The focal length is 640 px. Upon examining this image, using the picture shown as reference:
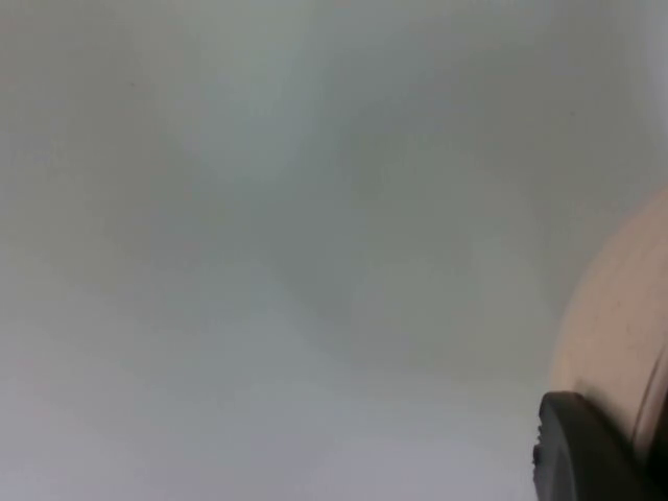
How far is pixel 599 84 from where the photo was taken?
0.23 m

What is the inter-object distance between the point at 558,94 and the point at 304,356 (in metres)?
0.13

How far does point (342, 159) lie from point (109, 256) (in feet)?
0.27

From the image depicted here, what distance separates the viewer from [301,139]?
214mm

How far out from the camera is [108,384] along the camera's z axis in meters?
0.21

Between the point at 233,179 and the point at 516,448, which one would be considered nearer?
the point at 233,179

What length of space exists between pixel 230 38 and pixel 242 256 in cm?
7.0

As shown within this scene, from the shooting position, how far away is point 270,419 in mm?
224

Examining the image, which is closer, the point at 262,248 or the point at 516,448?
the point at 262,248

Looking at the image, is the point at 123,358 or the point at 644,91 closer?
the point at 123,358

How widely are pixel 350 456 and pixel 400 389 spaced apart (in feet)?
0.10

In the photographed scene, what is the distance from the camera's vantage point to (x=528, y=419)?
0.792 ft

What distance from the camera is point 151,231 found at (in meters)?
0.21

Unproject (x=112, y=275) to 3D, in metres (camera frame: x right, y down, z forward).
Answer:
(-0.073, 0.004, 0.209)

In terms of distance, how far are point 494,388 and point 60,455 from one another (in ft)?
0.50

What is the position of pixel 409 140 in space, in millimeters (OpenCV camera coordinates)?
(25, -42, 221)

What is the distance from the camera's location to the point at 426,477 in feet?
0.78

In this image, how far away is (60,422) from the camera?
0.693 ft

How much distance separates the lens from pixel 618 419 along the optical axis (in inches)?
4.10

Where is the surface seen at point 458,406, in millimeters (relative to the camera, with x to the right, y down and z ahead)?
(44, 53, 236)

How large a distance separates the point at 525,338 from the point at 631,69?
0.10 m
